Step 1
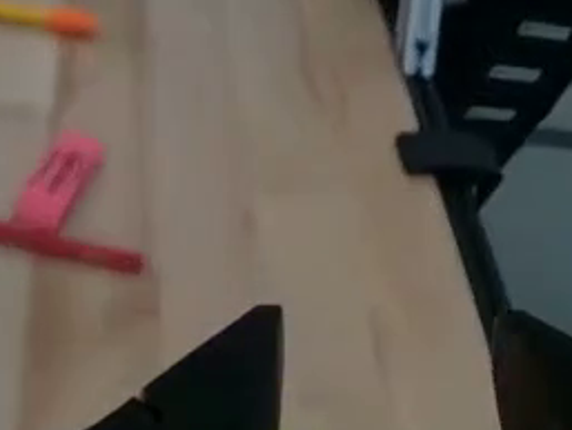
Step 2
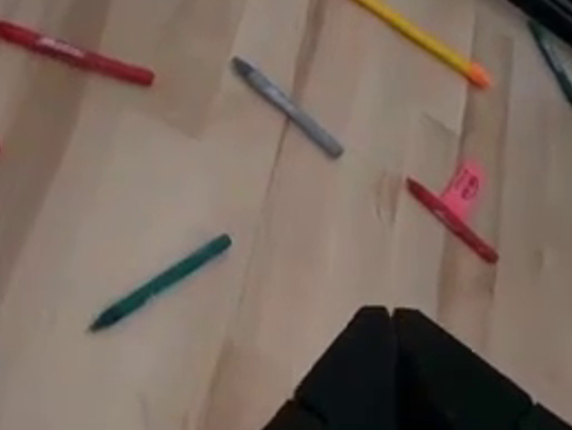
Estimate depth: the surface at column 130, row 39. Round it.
41 centimeters

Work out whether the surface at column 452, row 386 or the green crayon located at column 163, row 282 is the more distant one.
The green crayon located at column 163, row 282

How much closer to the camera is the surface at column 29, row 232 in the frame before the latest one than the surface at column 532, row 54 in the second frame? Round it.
31 centimeters

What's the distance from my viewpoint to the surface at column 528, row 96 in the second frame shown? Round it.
59 centimeters

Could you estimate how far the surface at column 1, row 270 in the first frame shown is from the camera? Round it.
30 centimeters

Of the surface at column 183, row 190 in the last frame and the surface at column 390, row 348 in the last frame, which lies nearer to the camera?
The surface at column 390, row 348 in the last frame

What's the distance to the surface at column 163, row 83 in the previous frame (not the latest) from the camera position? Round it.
38 centimeters

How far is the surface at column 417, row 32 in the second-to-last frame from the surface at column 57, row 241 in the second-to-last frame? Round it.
26 centimeters

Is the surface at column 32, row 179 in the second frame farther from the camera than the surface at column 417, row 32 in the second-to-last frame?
No

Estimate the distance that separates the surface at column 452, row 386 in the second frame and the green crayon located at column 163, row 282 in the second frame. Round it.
31 centimeters

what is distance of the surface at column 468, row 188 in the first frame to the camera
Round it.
40 centimeters

